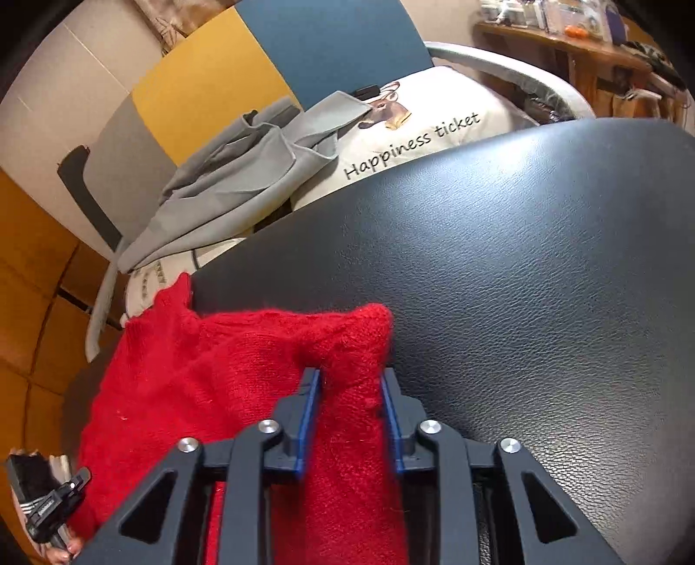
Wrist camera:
> Which sits in front relative to the camera, the white cushion near <426, 130> or the gray garment near <243, 183>?
white cushion
> I need to know which of point <442, 234> and point <124, 320> is farther from the camera.
point <124, 320>
> So how far away from us is point <398, 314> in this picture, in centimetres?
14.6
> Depth reading at point <569, 307>, in centimetres?
10.5
> Depth reading at point <442, 373>, in centimetres?
12.2
> For this image, determine the depth of point <544, 208>. (Unit: centimetres)
13.4
> Estimate the real-world distance between point <442, 373> and the white cushion near <426, 130>. (Unit: centimetres)
43.5
> Give me the direct distance from point <569, 307> to the gray garment near <243, 183>. (Unit: centimetres)
54.0
